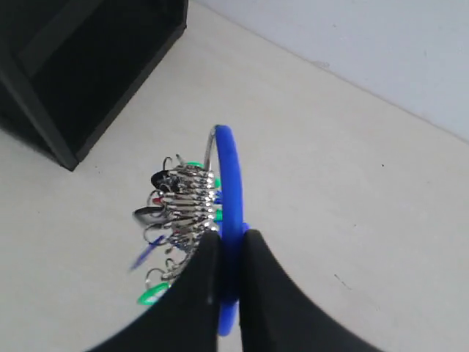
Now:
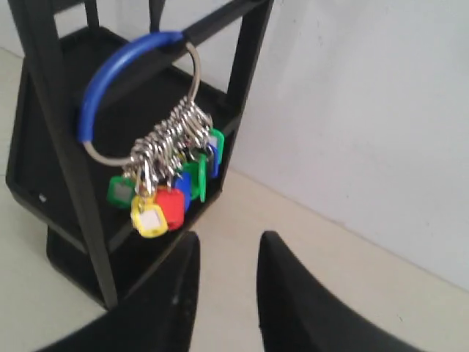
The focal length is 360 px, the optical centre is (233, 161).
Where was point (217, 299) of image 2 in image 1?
[182, 150]
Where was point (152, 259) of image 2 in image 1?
[102, 108]
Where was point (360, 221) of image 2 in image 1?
[345, 60]
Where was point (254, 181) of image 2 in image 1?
[223, 19]
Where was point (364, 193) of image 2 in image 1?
[353, 20]
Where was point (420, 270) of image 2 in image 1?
[406, 114]
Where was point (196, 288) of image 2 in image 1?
on the gripper
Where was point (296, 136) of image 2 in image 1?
out of view
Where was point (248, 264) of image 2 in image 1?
[216, 113]
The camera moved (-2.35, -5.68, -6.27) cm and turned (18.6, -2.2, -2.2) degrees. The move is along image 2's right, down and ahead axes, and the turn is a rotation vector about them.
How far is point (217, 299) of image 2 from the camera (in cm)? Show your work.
In image 1: (182, 150)
Lens distortion: small
Corrected for the turn = (182, 150) rotated by (-18.6, 2.2, 2.2) degrees = (192, 268)
Shift in y = 268 - 299 = -31 px
Pixels from centre = 268 - 161 = 107 px
Depth = (focal length * move down - pixels from centre * move ahead) / shift = (360 * (-5.68) - 107 * (-6.27)) / (-31) = (-2044.8 - (-670.89)) / (-31) = -1373.91 / (-31) = 44.3 cm
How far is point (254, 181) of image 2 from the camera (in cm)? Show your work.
In image 1: (223, 19)
Lens distortion: small
Corrected for the turn = (223, 19) rotated by (-18.6, 2.2, 2.2) degrees = (240, 143)
Shift in y = 143 - 181 = -38 px
Pixels from centre = 143 - 161 = -18 px
Depth = (focal length * move down - pixels from centre * move ahead) / shift = (360 * (-5.68) - (-18) * (-6.27)) / (-38) = (-2044.8 - 112.86) / (-38) = -2157.66 / (-38) = 56.8 cm
